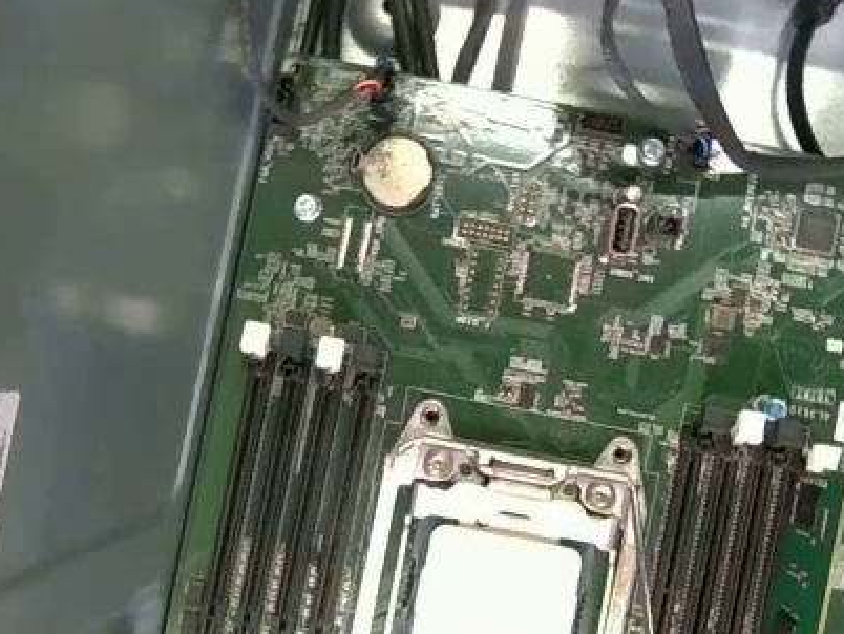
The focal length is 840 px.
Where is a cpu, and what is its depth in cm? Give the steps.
Pixel: (494, 603)
Opposite edges: (415, 591), (575, 619)
Size in pixels = sqrt((575 - 415)^2 + (619 - 591)^2) = 162 px
True size ≈ 4.5 cm
Depth = focal length * true size / size in pixels = 840 * 4.5 / 162 = 23.3 cm
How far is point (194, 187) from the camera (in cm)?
19.7
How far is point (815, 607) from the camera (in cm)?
20.9
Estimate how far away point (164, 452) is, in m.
0.215
